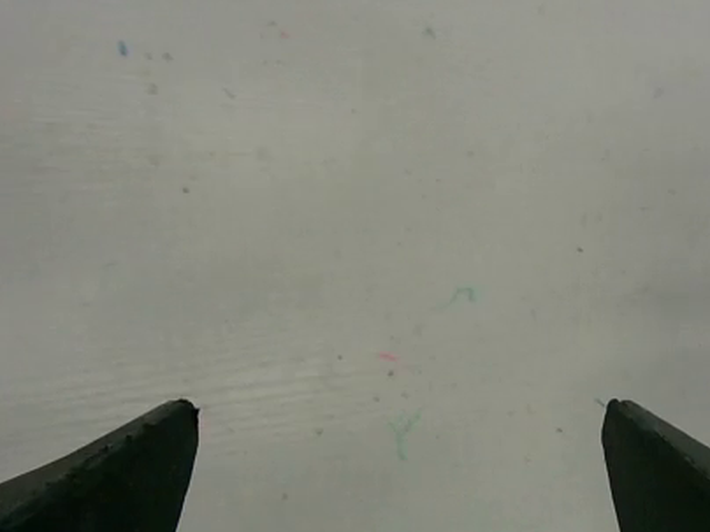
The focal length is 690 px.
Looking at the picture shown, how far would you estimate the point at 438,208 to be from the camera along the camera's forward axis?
387 mm

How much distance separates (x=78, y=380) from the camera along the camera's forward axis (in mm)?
308

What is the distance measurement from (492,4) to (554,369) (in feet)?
0.751

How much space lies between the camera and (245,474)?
1.127 ft

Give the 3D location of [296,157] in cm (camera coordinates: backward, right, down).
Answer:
(-34.8, -2.8, -5.3)

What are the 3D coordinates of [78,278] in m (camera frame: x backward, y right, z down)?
(-0.306, -0.116, 0.006)

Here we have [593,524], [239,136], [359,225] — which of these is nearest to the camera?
[239,136]

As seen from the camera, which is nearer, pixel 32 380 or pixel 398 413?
pixel 32 380

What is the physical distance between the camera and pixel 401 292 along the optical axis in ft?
1.245

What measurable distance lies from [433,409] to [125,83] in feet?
0.756

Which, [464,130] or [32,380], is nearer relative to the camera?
[32,380]

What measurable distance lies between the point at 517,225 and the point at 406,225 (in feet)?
0.260

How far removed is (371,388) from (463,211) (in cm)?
11.4

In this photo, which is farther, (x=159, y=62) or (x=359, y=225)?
(x=359, y=225)

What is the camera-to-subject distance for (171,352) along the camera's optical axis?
325 mm

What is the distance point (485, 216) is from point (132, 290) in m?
0.199

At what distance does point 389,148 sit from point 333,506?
194 millimetres

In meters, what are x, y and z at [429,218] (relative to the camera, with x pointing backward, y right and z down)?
(-0.385, 0.043, -0.026)

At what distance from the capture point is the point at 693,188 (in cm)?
49.2

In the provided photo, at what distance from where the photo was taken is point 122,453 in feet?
0.379

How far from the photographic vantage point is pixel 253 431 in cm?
34.4

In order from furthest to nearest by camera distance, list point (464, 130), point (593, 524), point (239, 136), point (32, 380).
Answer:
1. point (593, 524)
2. point (464, 130)
3. point (239, 136)
4. point (32, 380)

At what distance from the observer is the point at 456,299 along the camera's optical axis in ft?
1.300
